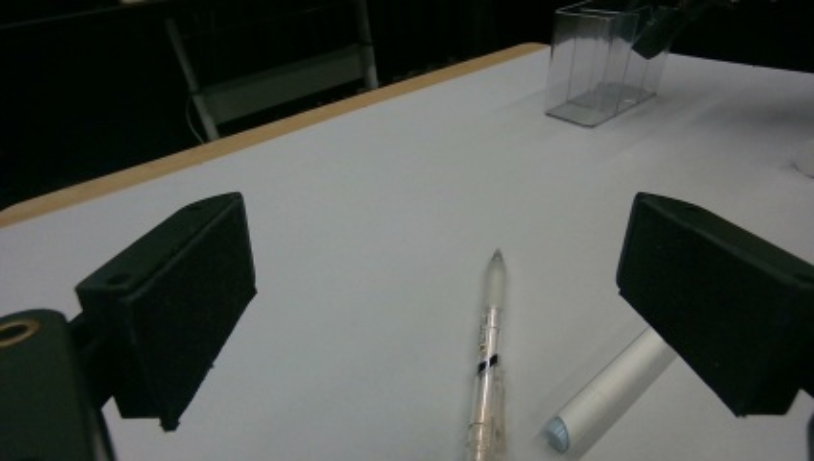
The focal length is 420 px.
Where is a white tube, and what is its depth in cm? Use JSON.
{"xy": [607, 390], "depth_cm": 18.8}
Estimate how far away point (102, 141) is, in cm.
164.0
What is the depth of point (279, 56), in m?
2.067
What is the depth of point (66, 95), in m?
1.516
